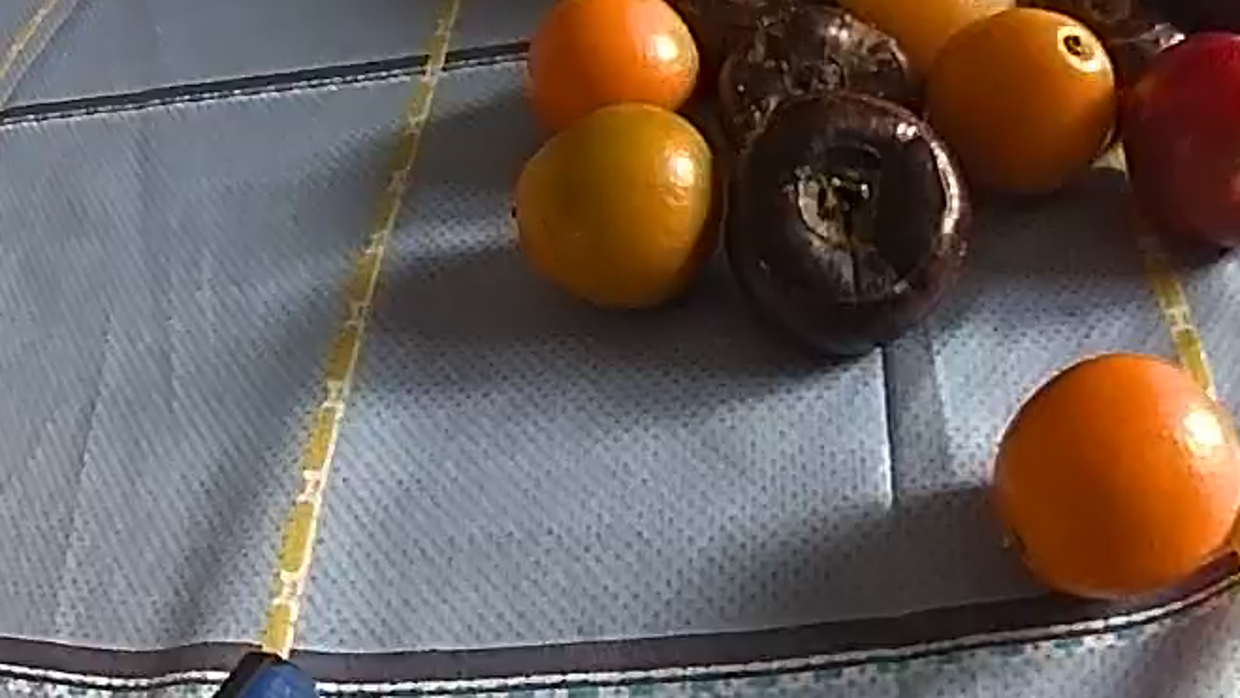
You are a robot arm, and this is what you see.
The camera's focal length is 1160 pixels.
**Question:** Of left or right, which half of the picture lacks the red fruit at (1222, 126)? Return JSON.
**Answer:** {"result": "left"}

**Question:** Suppose a toy car drives from the red fruit at (1222, 126) straight to the photo's left side. Does it have to cross the middle of the photo? Return JSON.
**Answer:** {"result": "yes"}

